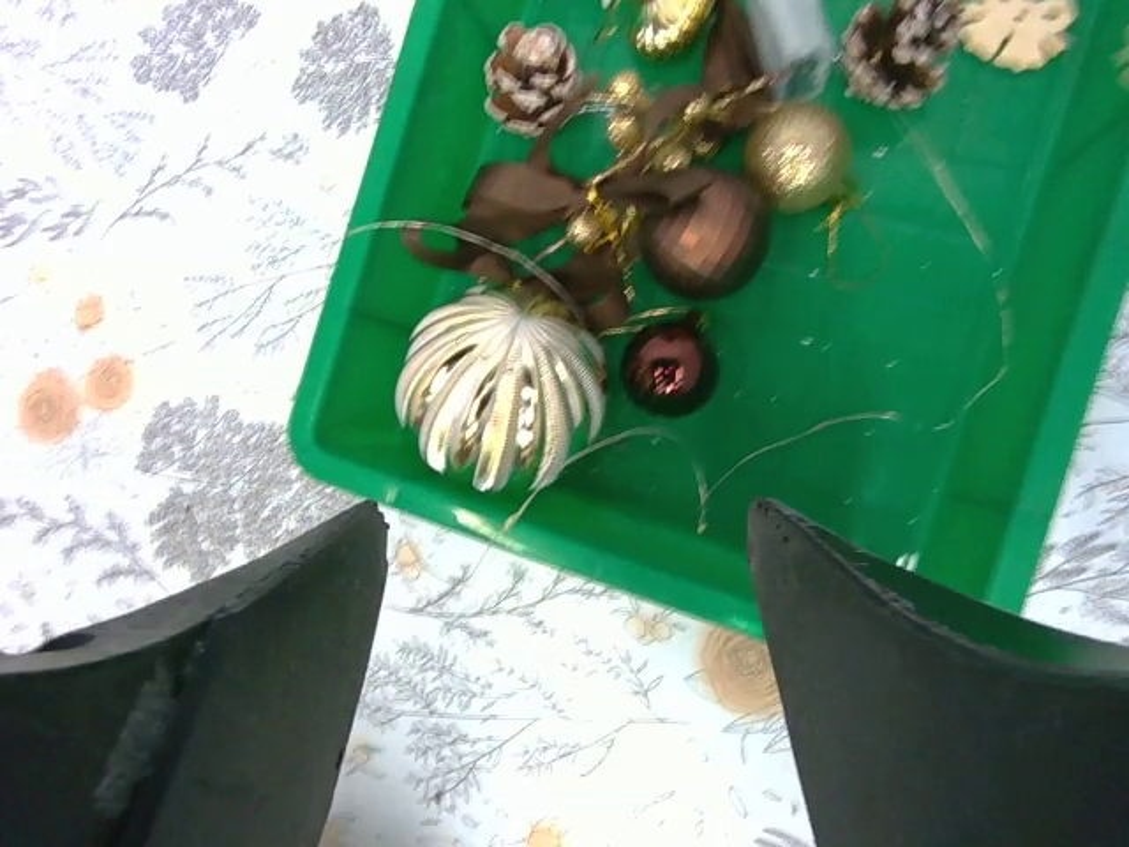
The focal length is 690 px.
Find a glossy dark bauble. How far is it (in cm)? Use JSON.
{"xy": [702, 247], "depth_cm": 23.7}
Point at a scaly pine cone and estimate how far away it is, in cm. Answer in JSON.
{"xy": [895, 52], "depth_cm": 23.7}
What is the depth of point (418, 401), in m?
0.232
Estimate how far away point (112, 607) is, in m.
0.341
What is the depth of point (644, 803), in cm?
28.2
